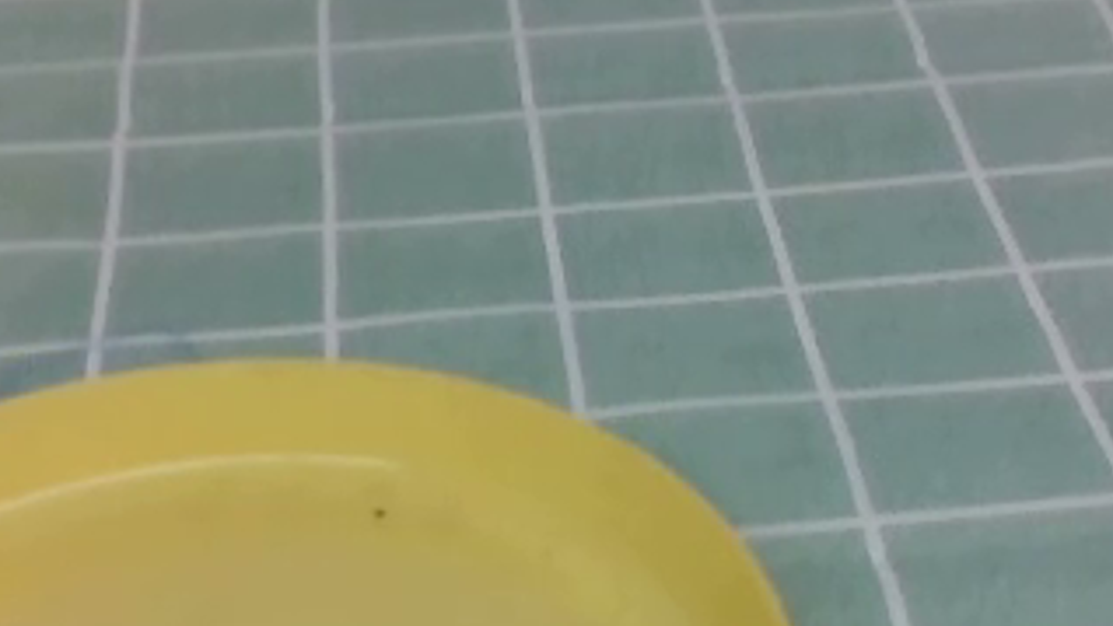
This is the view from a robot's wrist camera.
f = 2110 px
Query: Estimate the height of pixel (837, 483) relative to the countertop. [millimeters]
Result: Pixel (837, 483) is 0 mm above the countertop.
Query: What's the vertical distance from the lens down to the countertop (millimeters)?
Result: The lens's height over the countertop is 243 mm.
